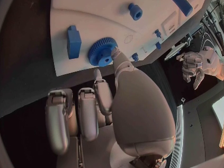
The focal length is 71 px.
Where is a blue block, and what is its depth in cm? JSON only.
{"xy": [73, 42], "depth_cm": 5.6}
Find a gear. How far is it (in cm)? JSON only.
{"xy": [101, 51], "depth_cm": 11.5}
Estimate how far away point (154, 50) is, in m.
0.321
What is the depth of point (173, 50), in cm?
119.4
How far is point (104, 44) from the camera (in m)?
0.107
